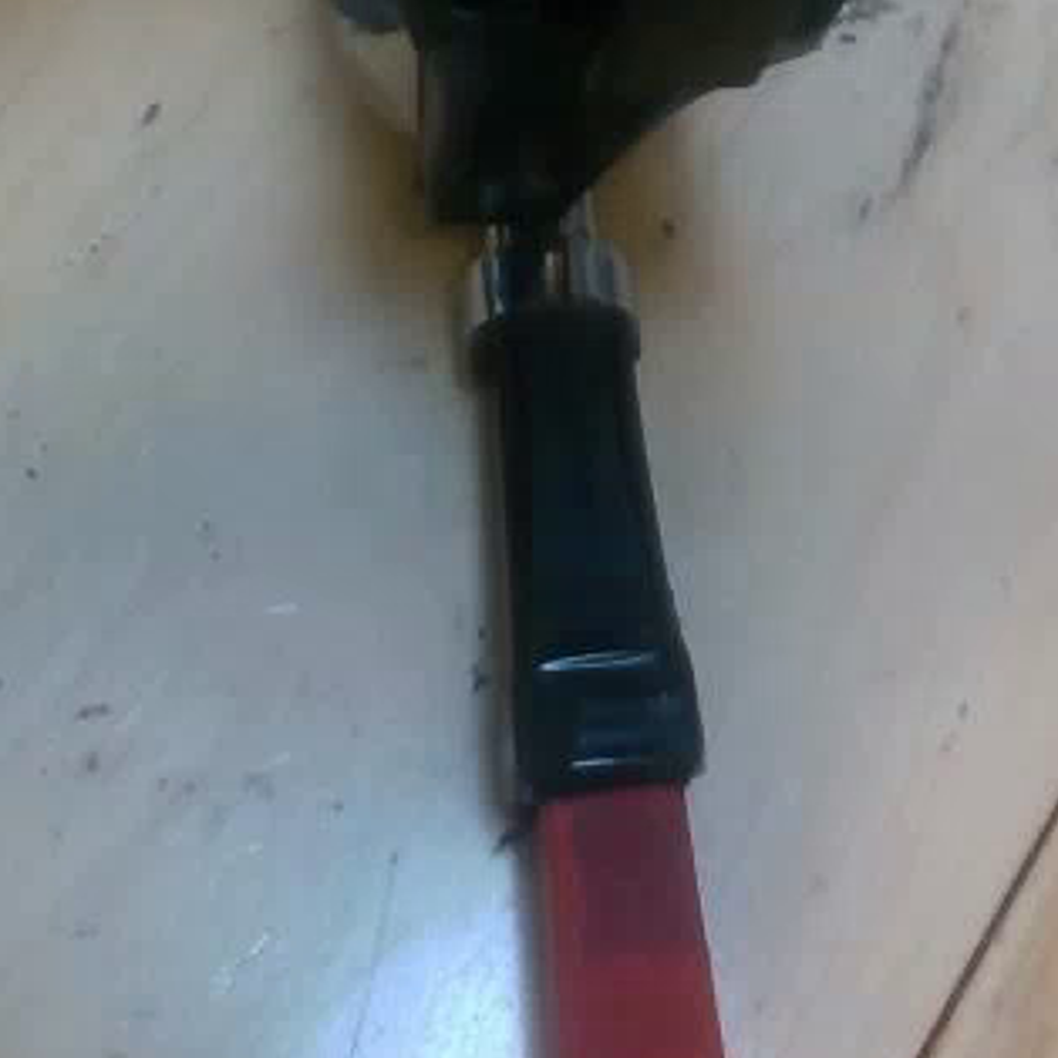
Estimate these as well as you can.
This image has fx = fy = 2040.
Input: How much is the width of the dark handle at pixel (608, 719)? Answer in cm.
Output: 2.2 cm
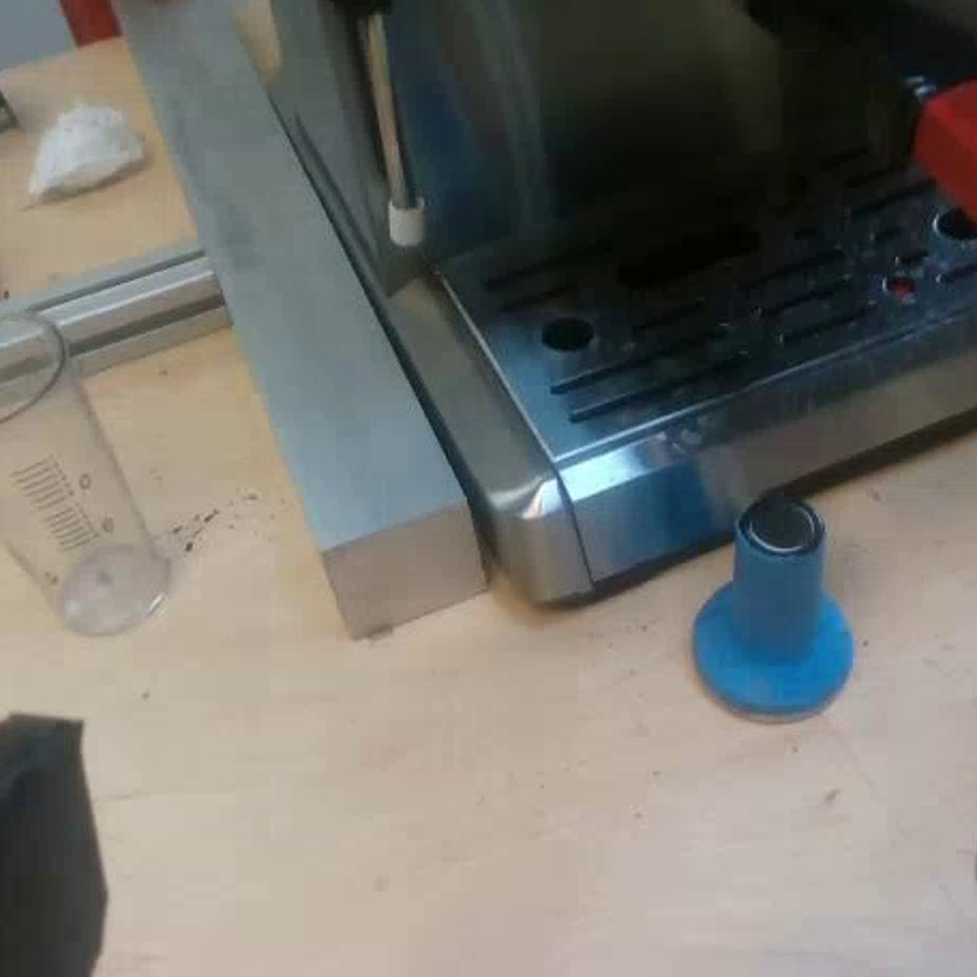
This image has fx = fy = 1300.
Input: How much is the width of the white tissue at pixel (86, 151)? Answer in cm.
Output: 5.0 cm
